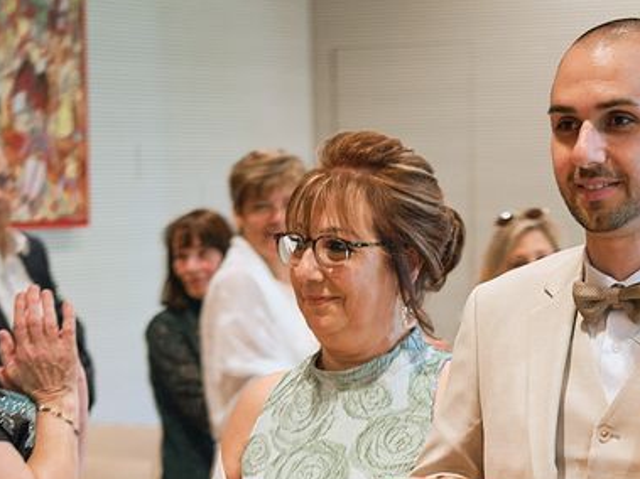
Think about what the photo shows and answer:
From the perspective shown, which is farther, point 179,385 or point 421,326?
point 179,385

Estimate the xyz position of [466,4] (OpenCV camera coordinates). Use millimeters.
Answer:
(493, -789, 4874)

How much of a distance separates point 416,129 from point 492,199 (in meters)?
0.40

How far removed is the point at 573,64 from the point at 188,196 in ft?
15.1

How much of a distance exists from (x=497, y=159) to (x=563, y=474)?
2.90 metres

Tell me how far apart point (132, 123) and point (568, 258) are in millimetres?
4307

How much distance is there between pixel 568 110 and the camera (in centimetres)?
193

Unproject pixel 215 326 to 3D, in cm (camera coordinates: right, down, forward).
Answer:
(-33, 27, 459)

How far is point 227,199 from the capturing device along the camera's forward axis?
6.63 m

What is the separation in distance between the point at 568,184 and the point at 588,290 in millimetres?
164

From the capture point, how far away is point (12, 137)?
5614 millimetres

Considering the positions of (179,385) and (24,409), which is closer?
(24,409)

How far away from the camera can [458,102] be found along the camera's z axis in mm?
4881

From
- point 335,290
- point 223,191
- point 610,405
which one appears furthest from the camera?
point 223,191

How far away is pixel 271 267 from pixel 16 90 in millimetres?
1546

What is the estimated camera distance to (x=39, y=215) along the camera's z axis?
5.75m

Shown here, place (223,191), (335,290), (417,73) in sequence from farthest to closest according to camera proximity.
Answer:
(223,191) → (417,73) → (335,290)

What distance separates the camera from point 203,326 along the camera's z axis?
15.3 ft

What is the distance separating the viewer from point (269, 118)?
6044 millimetres

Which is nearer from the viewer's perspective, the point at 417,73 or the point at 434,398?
the point at 434,398

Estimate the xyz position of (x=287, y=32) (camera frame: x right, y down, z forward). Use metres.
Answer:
(-0.12, -0.80, 5.65)

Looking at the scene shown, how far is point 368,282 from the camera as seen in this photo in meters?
2.55

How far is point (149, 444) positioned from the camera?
5.39 meters
